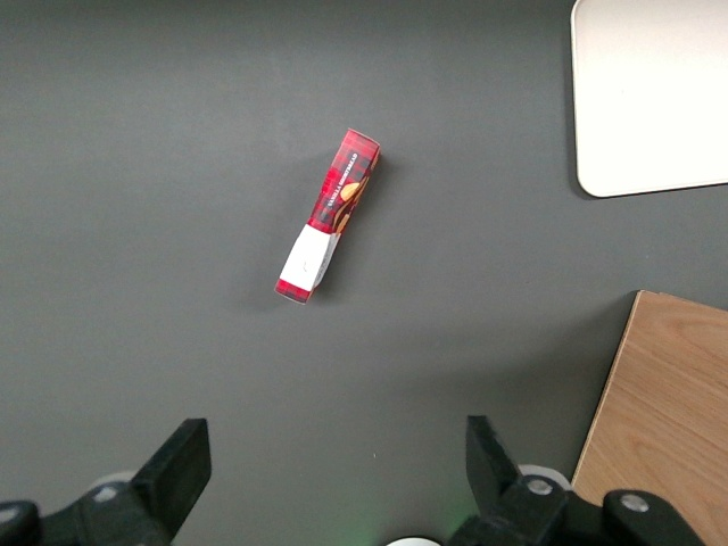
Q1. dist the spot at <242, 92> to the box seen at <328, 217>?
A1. roughly 23 centimeters

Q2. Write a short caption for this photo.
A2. A slim red and white box lies on a grey surface in front of a black robot gripper.

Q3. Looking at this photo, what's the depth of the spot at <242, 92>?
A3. roughly 59 centimeters

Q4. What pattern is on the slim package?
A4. It has a red and dark plaid pattern.

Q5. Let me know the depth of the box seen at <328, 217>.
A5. roughly 51 centimeters

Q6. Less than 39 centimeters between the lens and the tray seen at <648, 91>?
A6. nope

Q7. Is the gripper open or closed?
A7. Open

